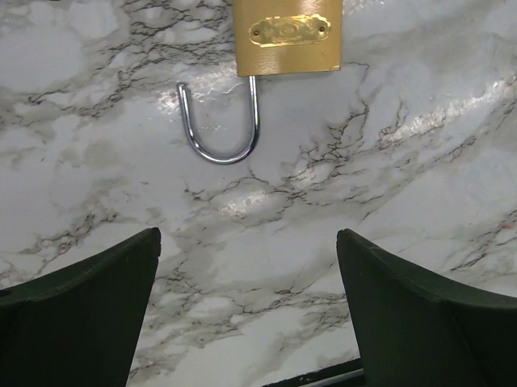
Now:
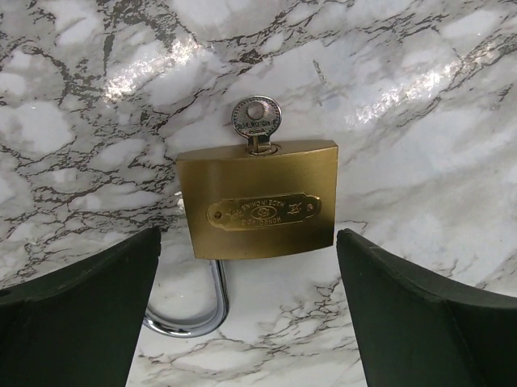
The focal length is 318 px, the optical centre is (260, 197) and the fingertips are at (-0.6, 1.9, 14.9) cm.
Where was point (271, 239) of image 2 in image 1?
[294, 56]
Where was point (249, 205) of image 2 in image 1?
[278, 24]
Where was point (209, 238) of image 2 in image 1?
[249, 55]
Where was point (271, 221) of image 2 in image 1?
[294, 39]
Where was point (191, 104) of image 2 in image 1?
out of view
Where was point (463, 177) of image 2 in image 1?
[445, 26]
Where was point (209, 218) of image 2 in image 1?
[250, 36]
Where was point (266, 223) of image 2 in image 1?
[291, 41]
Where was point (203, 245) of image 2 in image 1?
[244, 63]
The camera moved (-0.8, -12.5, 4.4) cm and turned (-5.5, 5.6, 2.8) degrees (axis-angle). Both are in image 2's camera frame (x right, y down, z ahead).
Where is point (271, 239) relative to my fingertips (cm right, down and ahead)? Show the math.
In image 1: (294, 56)
Lens distortion: small
With the camera's turn undone = (294, 56) rotated by (5.5, -5.6, -2.8) degrees = (256, 18)
Parallax in y = 18 - 239 = -221 px
Pixels from centre = 18 - 197 = -179 px
Depth = (focal length * move down - pixels from centre * move ahead) / parallax = (318 * (-12.5) - (-179) * 4.4) / (-221) = (-3975 - (-787.6)) / (-221) = -3187.4 / (-221) = 14.4 cm
Right of the camera = (x - centre x) * depth / focal length = (271 - 260) * 14.4 / 318 = 0.5 cm
Down from the camera = (y - centre y) * depth / focal length = (239 - 197) * 14.4 / 318 = 1.9 cm
Offset = (right, down, depth) - fingertips = (0.5, 1.9, 14.4) - (-0.6, 1.9, 14.9) = (1.1, 0.0, -0.5) cm
If I closed now, would that point be between the fingertips? yes
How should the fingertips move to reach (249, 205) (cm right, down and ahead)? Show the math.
In image 1: (278, 24)
Lens distortion: small
With the camera's turn undone = (278, 24) rotated by (5.5, -5.6, -2.8) degrees = (237, -18)
Parallax in y = -18 - 205 = -223 px
Pixels from centre = -18 - 197 = -215 px
Depth = (focal length * move down - pixels from centre * move ahead) / parallax = (318 * (-12.5) - (-215) * 4.4) / (-223) = (-3975 - (-946)) / (-223) = -3029 / (-223) = 13.6 cm
Right of the camera = (x - centre x) * depth / focal length = (249 - 260) * 13.6 / 318 = -0.5 cm
Down from the camera = (y - centre y) * depth / focal length = (205 - 197) * 13.6 / 318 = 0.3 cm
Offset = (right, down, depth) - fingertips = (-0.5, 0.3, 13.6) - (-0.6, 1.9, 14.9) = (0.1, -1.6, -1.3) cm
If I closed now, would that point be between the fingertips? no
